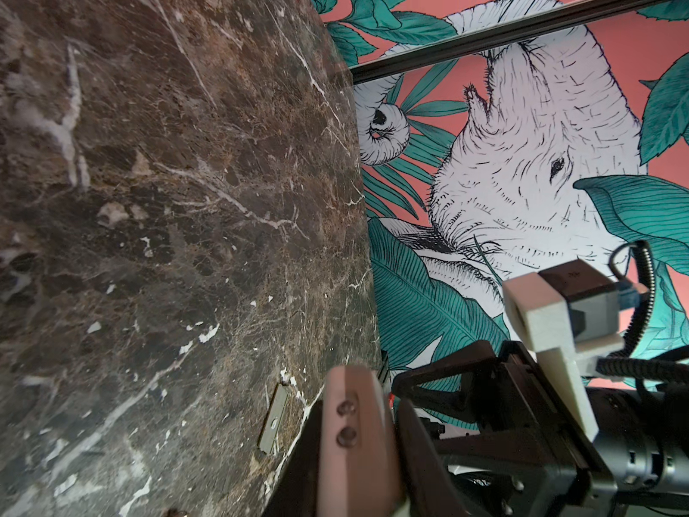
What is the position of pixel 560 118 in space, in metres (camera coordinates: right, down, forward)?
(0.522, -0.316, 0.657)

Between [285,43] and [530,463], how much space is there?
48.6 centimetres

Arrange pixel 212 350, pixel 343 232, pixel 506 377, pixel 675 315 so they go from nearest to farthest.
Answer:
1. pixel 506 377
2. pixel 212 350
3. pixel 343 232
4. pixel 675 315

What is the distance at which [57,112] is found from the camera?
0.506 ft

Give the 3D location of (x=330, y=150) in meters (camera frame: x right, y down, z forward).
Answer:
(-0.025, -0.187, 0.533)

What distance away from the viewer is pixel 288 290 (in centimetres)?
35.2

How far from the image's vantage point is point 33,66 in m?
0.146

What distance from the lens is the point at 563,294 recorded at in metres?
0.141

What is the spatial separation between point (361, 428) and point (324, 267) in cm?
38.6

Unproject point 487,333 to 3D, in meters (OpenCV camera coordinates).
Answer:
(0.376, 0.183, 0.742)

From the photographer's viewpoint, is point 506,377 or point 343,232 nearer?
point 506,377

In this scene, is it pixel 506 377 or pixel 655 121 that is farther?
pixel 655 121

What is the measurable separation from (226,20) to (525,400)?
0.390 metres

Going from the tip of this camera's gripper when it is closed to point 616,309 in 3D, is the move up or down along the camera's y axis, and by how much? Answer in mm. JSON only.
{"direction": "up", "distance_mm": 24}

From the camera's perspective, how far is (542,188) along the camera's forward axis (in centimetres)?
67.7

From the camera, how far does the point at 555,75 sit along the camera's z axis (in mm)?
656

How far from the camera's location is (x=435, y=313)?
2.564 ft

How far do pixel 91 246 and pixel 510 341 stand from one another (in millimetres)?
281

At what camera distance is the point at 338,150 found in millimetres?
580

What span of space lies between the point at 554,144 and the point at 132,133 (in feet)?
2.692

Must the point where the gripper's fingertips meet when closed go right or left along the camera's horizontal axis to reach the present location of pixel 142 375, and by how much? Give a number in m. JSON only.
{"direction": "left", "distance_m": 0.126}

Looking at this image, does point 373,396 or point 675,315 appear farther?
point 675,315

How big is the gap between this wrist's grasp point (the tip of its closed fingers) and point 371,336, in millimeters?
616

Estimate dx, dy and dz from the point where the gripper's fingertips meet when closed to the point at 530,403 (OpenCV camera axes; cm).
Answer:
(10.9, 3.5, 7.8)

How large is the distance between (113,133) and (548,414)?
30.2cm

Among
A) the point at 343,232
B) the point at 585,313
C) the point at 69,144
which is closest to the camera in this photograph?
the point at 585,313

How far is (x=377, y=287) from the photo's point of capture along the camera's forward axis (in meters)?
0.831
